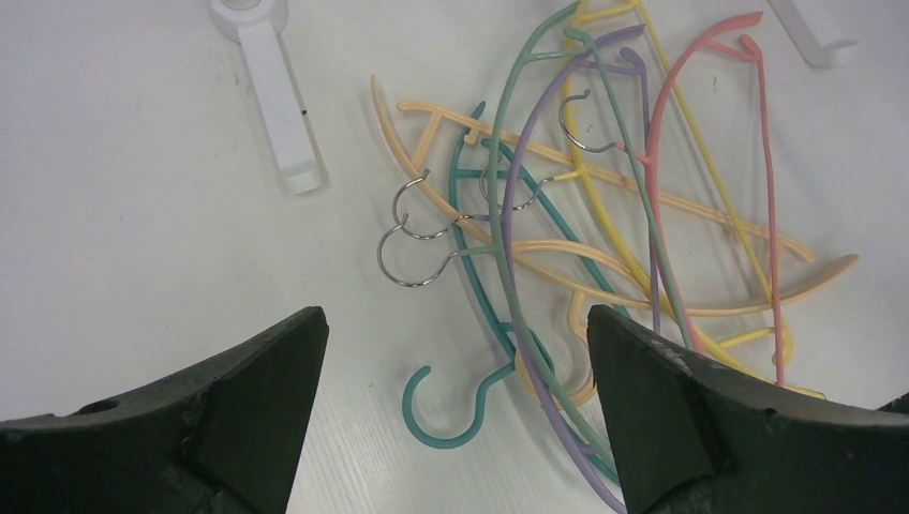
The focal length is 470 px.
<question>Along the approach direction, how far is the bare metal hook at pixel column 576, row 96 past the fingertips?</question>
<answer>Around 0.289 metres to go.</answer>
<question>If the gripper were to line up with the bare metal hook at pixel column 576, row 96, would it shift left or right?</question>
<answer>Right, as far as I can tell.</answer>
